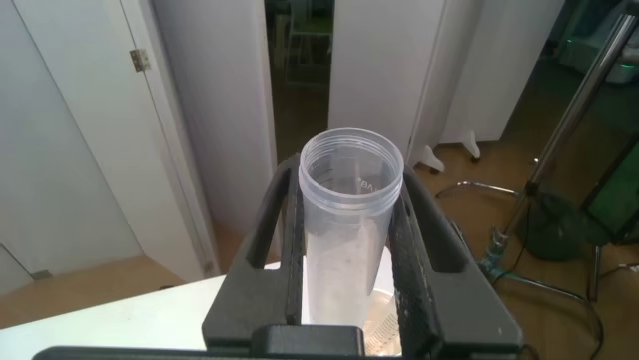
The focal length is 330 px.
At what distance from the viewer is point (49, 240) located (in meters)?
1.173

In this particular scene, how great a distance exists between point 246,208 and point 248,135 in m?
0.369

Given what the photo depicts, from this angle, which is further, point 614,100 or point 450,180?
point 614,100

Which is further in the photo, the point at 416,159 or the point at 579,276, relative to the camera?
the point at 416,159

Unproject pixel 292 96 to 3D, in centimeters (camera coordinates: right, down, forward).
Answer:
(-18.8, -64.5, 240.2)

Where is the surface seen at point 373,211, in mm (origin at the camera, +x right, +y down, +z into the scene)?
(18, 9, 104)

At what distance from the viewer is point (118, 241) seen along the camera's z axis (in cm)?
127.4

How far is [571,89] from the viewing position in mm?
2549

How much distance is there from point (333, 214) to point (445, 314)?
0.047m

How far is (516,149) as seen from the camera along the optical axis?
6.312 feet

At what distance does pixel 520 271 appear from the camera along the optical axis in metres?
1.285

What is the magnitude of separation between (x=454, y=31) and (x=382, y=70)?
0.322 metres

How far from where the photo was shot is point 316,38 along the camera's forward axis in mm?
2341

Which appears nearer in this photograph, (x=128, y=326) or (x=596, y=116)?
(x=128, y=326)

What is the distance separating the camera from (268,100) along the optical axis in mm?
928

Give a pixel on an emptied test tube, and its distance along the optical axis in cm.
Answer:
(348,230), 10.9 cm

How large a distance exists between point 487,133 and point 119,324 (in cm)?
198.6

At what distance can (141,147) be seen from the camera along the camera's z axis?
831 millimetres
